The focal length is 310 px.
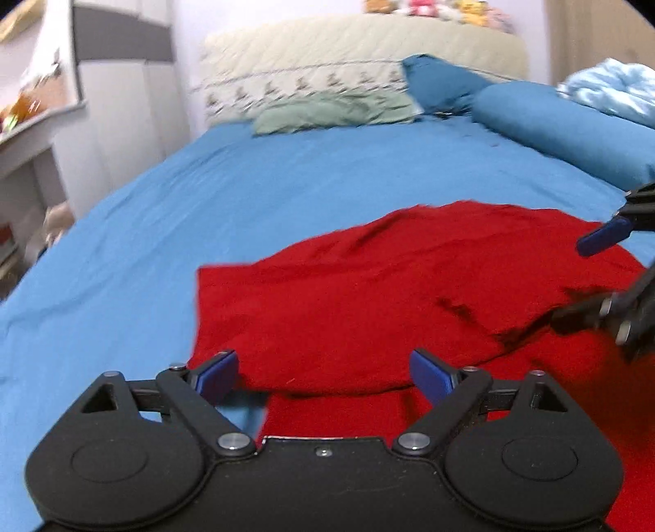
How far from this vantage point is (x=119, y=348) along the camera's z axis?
220mm

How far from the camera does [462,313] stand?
0.201 m

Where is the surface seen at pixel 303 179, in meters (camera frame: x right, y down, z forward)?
(-0.040, -0.181, 0.508)

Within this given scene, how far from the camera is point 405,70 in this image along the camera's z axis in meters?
1.167

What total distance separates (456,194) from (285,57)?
1.251 m

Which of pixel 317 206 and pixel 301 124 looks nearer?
pixel 317 206

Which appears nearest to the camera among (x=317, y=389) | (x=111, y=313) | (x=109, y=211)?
(x=317, y=389)

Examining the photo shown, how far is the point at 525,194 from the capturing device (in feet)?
1.382

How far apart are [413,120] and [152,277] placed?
1.053 meters

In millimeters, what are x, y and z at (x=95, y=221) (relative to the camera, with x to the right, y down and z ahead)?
(-457, -123, 463)

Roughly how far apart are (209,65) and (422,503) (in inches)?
66.87

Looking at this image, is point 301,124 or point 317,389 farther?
point 301,124

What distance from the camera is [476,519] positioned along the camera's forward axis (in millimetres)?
37

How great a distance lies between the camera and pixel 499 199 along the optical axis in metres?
0.411

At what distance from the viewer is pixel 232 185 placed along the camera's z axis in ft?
1.700

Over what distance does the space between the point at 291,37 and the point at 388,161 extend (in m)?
1.108

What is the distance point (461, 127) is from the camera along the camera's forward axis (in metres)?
0.908

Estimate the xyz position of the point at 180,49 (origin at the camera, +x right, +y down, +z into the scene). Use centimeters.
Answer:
(-79.7, -127.7, 114.0)

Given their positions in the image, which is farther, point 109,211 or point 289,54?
point 289,54

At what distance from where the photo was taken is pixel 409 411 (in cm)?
15.0

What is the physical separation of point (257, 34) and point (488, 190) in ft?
4.525

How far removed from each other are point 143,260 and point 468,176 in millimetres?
537

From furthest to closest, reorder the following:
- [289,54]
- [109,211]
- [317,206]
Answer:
[289,54]
[109,211]
[317,206]
